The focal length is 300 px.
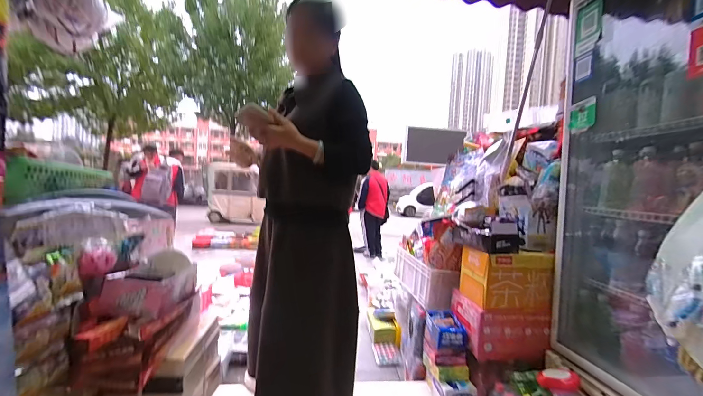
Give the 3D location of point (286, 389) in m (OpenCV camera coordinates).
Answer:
(-0.168, 0.492, 0.772)

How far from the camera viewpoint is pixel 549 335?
1.108 meters

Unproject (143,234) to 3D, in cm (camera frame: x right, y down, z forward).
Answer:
(-55.6, 9.6, 80.2)

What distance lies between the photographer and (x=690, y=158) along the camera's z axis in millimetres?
799

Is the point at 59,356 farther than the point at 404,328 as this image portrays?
No

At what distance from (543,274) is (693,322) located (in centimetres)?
64.5

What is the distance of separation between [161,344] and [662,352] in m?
1.311

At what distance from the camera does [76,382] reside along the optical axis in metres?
0.586

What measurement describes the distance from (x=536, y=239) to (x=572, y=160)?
12.87 inches

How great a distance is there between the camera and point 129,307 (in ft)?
2.090

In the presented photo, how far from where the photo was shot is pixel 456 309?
1.286 meters

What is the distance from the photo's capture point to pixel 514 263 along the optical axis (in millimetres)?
1133

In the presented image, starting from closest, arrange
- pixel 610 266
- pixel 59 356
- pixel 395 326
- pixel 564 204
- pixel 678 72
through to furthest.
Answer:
pixel 59 356
pixel 678 72
pixel 610 266
pixel 564 204
pixel 395 326

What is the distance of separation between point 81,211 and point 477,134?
1.930 m

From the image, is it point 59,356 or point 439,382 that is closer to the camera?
point 59,356

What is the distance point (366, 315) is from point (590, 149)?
1602 millimetres

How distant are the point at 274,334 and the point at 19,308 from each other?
1.699 ft

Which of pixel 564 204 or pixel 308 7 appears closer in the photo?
pixel 308 7

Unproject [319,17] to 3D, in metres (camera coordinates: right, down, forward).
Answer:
(-0.095, -0.529, 0.881)

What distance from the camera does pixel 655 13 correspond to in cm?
90.7

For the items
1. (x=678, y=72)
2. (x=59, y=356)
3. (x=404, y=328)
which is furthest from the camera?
(x=404, y=328)

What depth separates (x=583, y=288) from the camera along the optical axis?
1.057 metres

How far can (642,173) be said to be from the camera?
938mm
